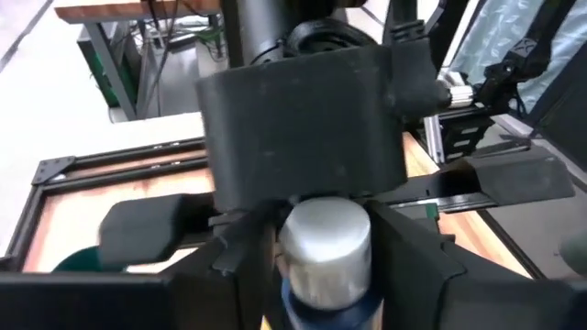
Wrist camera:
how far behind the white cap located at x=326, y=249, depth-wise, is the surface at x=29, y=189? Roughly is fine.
426 millimeters.
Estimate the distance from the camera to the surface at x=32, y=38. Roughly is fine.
2813 millimeters.
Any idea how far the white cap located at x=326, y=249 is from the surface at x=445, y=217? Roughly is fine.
513 millimeters.
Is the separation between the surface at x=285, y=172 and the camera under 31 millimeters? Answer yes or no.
No.
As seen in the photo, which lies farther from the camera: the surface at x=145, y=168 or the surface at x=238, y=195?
The surface at x=145, y=168.
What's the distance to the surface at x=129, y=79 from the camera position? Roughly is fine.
1714 millimeters.
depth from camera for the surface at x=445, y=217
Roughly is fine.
520 millimeters.
